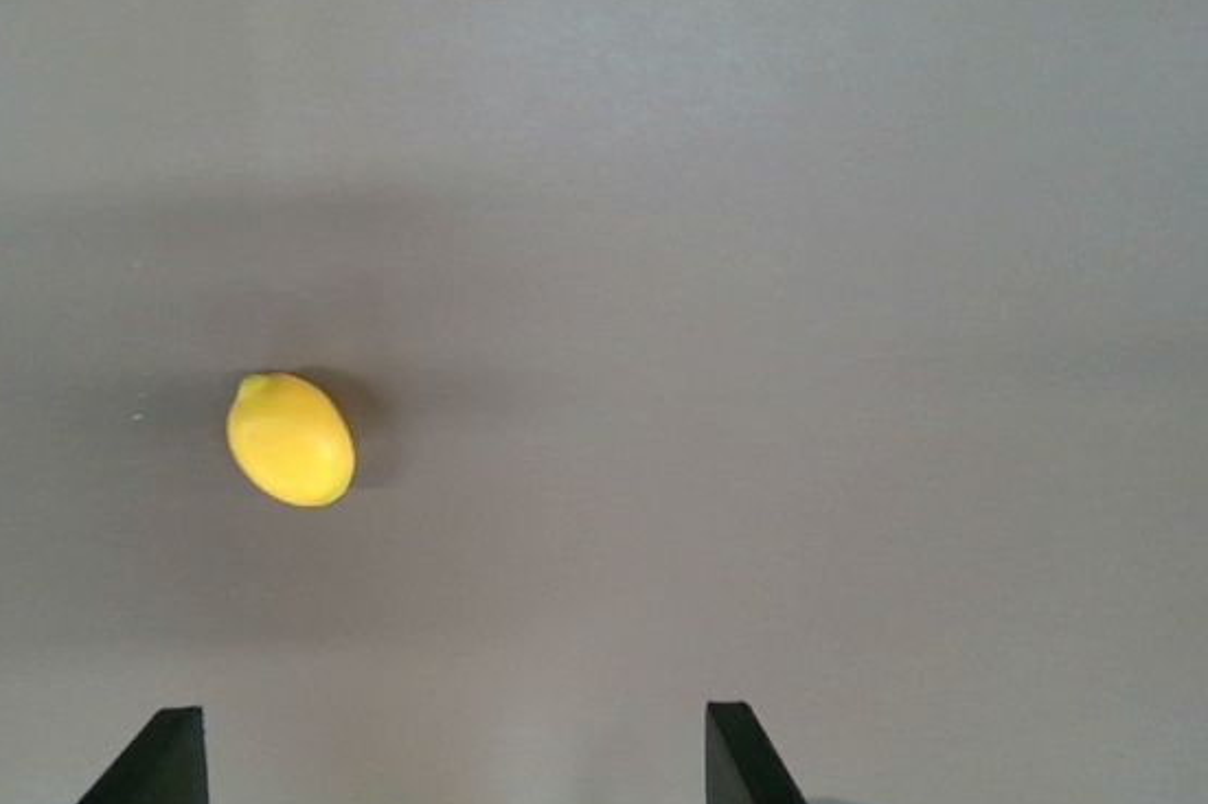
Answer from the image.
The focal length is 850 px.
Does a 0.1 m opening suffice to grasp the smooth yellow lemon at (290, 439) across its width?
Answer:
yes
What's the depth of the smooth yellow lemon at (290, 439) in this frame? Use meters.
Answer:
0.490
